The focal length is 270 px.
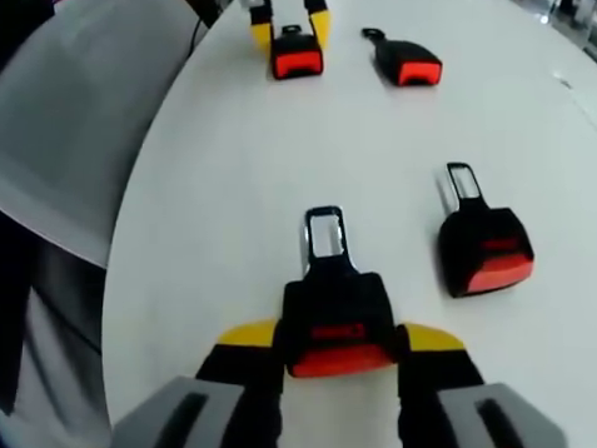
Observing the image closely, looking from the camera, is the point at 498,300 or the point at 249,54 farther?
the point at 249,54

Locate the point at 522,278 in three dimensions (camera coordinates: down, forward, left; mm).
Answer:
(32, 104, -120)

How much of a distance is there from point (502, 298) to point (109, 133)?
35.0 cm

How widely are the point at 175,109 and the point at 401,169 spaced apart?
23.0 centimetres

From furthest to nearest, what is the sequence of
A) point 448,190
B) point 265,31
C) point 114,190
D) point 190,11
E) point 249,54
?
point 190,11
point 249,54
point 265,31
point 114,190
point 448,190

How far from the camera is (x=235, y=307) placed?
0.142 m

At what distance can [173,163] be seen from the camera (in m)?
0.201

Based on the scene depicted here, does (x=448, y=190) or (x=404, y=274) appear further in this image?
(x=448, y=190)

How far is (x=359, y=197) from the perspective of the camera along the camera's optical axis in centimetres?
16.5

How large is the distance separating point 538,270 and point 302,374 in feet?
0.537

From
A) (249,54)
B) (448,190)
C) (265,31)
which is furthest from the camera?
(249,54)

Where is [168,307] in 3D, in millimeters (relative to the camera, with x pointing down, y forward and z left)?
(52, 146, 82)

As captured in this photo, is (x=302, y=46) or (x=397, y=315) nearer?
(x=397, y=315)

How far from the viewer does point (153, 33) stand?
25.4 cm

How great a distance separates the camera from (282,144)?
19.4cm

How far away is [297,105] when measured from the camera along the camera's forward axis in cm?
21.5

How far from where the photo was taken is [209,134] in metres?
0.212

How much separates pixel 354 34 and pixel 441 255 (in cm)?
31.5

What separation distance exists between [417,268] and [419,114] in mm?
138

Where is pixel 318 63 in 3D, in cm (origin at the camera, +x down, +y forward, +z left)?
(-15.5, 22.2, -1.5)

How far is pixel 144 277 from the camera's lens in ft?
0.515

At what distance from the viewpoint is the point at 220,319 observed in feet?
0.458

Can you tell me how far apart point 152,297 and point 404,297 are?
0.508 feet
